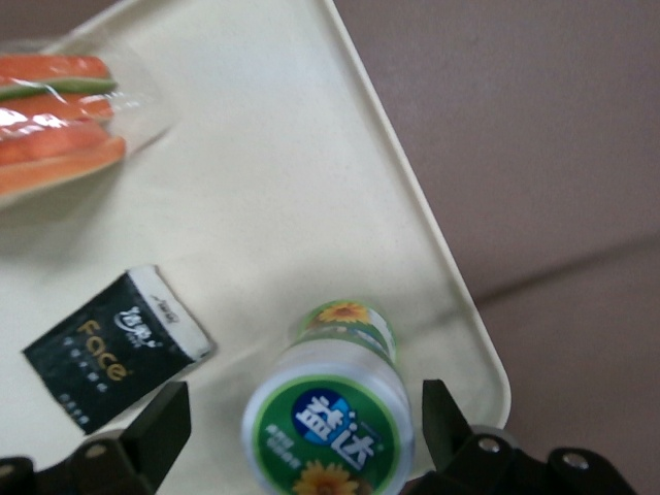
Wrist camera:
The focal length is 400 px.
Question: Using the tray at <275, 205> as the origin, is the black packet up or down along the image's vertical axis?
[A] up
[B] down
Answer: B

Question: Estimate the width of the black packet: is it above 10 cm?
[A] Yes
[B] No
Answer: B

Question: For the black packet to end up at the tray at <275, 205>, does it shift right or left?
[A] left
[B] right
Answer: B

